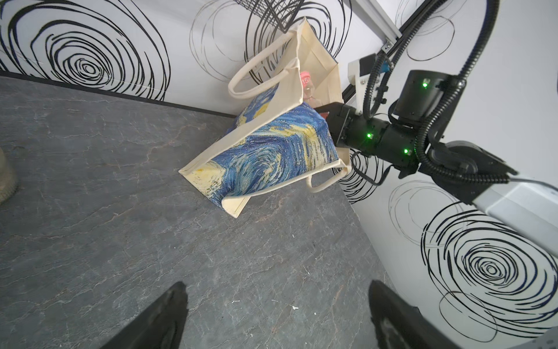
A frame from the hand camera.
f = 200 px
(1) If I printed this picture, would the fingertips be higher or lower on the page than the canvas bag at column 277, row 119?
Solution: lower
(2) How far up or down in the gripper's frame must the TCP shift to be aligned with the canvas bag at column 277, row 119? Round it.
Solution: up: 3 centimeters
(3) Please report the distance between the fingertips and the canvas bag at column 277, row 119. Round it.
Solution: 23 centimeters
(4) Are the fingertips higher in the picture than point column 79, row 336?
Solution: yes
